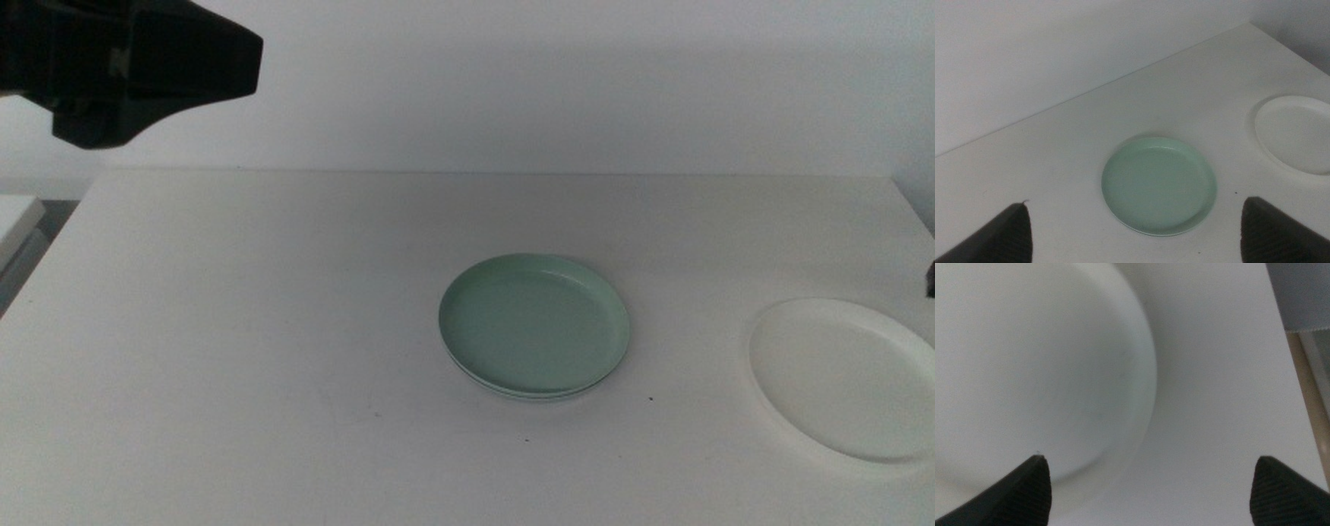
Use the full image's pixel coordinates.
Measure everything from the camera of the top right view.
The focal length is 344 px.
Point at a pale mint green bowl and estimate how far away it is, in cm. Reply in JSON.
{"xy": [1159, 185], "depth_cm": 57.8}
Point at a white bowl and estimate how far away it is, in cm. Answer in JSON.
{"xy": [1302, 133], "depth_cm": 63.0}
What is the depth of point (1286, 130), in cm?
63.6
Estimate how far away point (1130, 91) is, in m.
0.717
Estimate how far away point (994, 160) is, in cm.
62.2
